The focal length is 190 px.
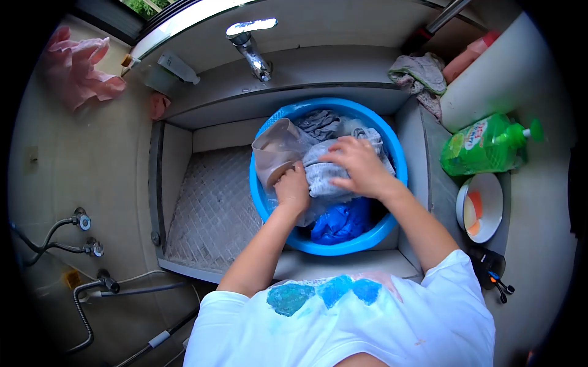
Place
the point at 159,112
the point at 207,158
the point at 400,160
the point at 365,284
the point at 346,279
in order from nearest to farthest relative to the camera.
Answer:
the point at 365,284 → the point at 346,279 → the point at 400,160 → the point at 159,112 → the point at 207,158

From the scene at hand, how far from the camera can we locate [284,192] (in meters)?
0.42

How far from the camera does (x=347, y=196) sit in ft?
1.41

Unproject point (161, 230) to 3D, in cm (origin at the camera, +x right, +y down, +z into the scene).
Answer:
(-42.6, 13.0, 47.4)

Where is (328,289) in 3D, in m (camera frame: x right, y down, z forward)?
(0.049, 0.153, 0.256)

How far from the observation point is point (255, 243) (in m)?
0.34

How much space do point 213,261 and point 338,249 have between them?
323 mm

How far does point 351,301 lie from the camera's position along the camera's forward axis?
20.8cm

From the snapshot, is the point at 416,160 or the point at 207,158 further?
the point at 207,158

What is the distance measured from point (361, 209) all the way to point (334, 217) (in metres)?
0.07

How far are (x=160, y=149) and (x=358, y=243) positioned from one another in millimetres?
628

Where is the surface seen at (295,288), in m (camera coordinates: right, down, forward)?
(-0.002, 0.150, 0.259)

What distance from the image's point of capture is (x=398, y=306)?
18.3cm

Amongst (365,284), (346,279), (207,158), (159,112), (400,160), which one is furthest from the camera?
(207,158)

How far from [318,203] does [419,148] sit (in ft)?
0.94

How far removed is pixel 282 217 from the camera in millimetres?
368

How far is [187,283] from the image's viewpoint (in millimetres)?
583

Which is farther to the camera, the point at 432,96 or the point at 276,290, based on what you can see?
the point at 432,96

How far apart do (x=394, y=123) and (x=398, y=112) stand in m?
0.04

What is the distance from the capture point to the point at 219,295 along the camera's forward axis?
9.67 inches

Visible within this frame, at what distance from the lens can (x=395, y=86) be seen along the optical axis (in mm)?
347

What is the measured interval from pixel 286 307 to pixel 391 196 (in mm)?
239

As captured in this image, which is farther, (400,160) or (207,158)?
(207,158)
